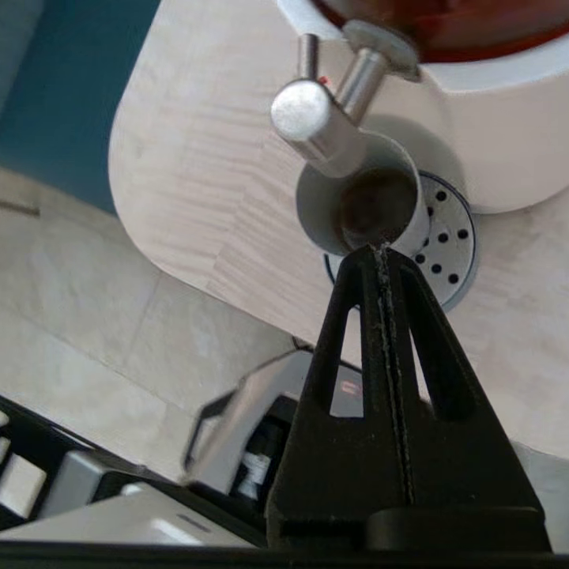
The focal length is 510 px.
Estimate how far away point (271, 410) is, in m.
1.05
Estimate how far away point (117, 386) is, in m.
1.45
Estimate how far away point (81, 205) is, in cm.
154.1
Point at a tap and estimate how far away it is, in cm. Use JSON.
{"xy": [315, 115], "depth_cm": 19.1}
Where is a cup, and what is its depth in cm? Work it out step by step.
Pixel: (361, 208)
Endpoints: (295, 192), (423, 194)
Size in pixels = √((423 − 295)² + (194 − 192)²) = 128 px
Real size ≈ 7.8 cm
Distance from the camera = focal length × real size ÷ size in pixels = 510 × 7.8 ÷ 128 = 31.1 cm
